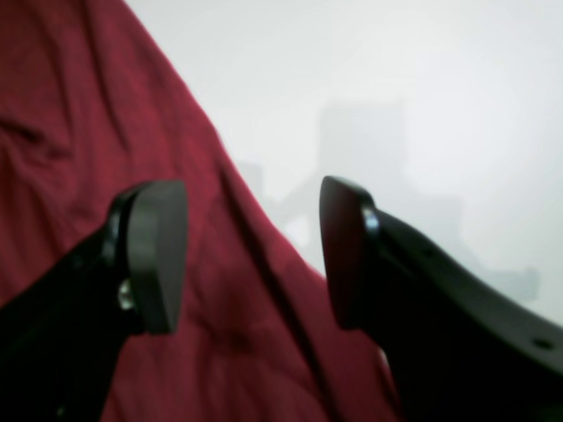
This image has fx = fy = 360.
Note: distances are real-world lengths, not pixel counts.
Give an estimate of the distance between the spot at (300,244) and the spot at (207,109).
9.1 cm

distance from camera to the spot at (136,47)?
21.1 cm

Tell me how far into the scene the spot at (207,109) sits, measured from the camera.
20.1 cm

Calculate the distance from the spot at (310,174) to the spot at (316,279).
5.4 cm

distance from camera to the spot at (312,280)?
18.4 cm

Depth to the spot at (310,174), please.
19.1 cm

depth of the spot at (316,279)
18.4 cm

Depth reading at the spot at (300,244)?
18.5 cm

